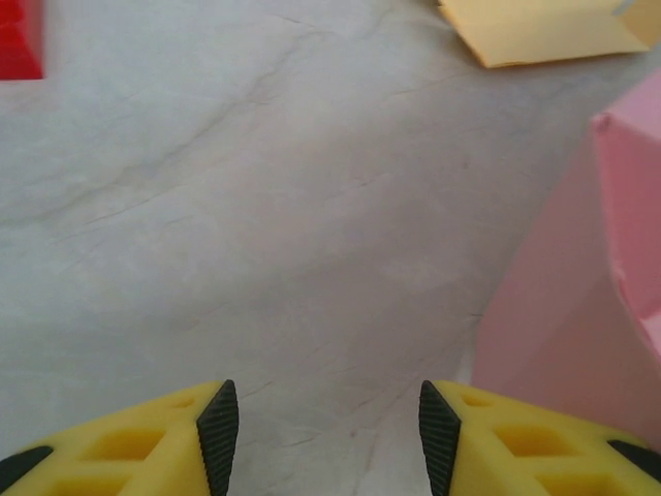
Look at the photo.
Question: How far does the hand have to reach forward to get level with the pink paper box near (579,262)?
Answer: 0.4 in

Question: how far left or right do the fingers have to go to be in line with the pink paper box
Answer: right by 2.2 in

